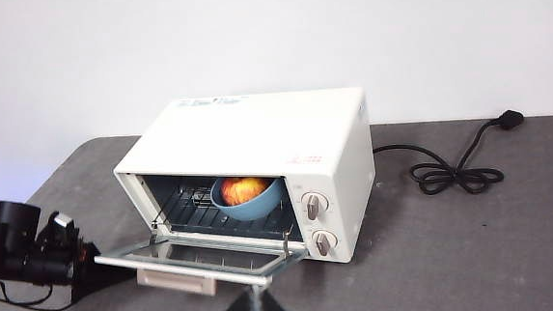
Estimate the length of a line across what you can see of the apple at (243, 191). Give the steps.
Actual size ≈ 6.3 cm
Opposite edges: (221, 191), (262, 191)
Size in pixels = 262 - 221 = 41 px
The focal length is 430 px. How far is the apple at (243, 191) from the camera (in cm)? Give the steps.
Distance = focal length · actual size / size in pixels = 430 · 6.3 / 41 = 66.1 cm
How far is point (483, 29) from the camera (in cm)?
73.3
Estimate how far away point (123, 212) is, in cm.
95.1
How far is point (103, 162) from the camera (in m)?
1.132
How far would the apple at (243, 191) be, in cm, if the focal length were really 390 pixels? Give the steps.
Distance = focal length · actual size / size in pixels = 390 · 6.3 / 41 = 59.9 cm
